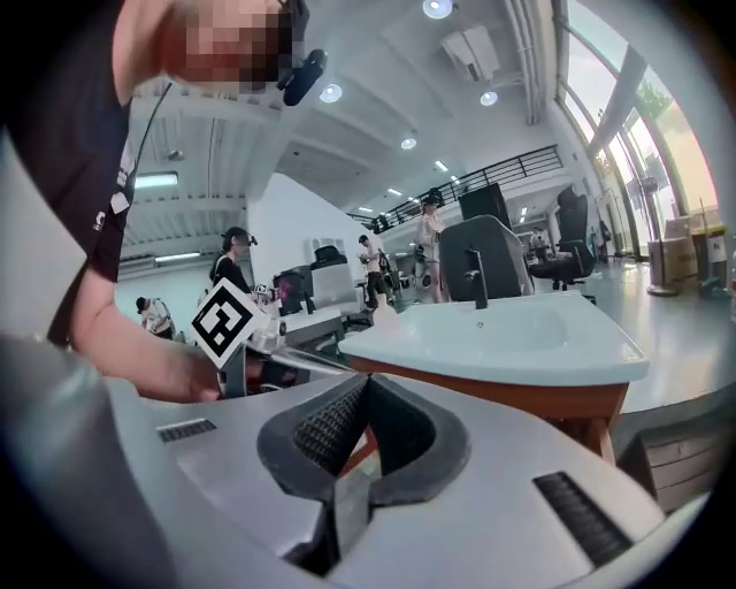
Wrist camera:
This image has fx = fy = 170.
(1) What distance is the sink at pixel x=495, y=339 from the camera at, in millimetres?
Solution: 281 mm
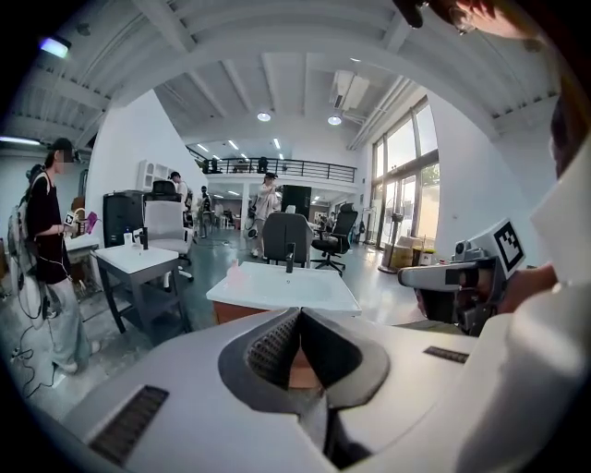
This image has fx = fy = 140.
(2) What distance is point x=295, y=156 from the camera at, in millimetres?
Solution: 6008 mm
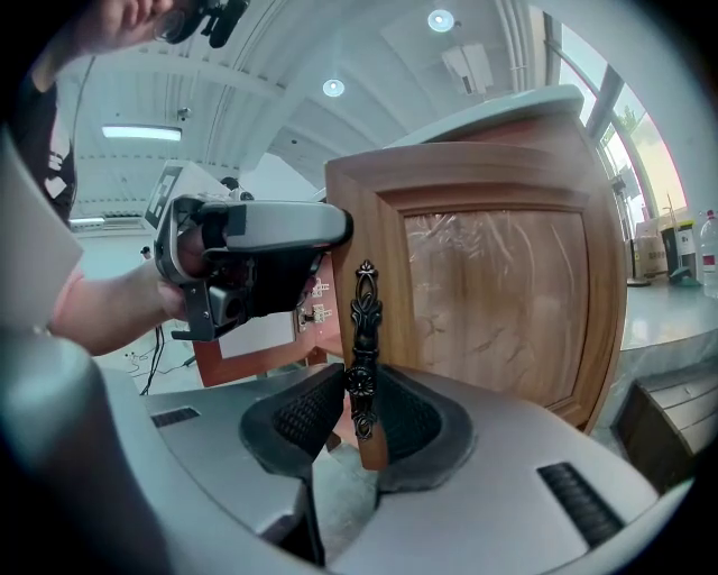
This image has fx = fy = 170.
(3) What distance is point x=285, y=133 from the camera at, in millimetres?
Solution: 4644 mm
